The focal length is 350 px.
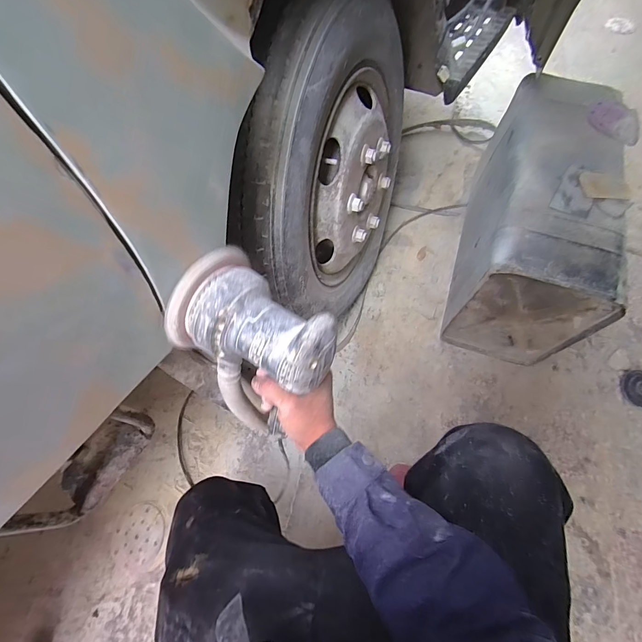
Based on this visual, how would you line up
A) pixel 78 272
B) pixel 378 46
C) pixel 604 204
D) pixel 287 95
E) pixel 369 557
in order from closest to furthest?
pixel 78 272 < pixel 369 557 < pixel 287 95 < pixel 378 46 < pixel 604 204

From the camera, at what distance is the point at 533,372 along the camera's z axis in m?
0.93

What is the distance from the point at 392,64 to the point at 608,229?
55.6 centimetres

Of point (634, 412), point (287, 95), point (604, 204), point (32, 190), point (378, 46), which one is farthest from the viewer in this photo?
point (634, 412)

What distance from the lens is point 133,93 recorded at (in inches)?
9.94

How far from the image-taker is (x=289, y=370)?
380mm

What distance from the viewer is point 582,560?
75.7 cm

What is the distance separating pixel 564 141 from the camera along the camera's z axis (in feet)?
2.63

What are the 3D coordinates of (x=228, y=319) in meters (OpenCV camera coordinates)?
(-0.103, -0.001, 0.396)

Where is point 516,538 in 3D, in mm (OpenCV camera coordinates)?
(198, 220, 353)

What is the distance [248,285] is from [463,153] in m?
1.26

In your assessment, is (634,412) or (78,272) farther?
(634,412)

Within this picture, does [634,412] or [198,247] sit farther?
[634,412]

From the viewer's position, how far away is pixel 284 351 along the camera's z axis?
383 millimetres

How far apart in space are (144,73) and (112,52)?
0.02m

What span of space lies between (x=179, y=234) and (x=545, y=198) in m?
0.74

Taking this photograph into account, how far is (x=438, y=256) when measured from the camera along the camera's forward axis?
3.665ft

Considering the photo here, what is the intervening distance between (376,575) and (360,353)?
0.66 metres

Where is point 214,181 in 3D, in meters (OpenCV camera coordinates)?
(-0.108, -0.141, 0.358)

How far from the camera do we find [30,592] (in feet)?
2.89

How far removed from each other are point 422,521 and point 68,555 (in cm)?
98.2

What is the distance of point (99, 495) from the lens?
0.55m

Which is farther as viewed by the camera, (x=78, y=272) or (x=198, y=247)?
(x=198, y=247)
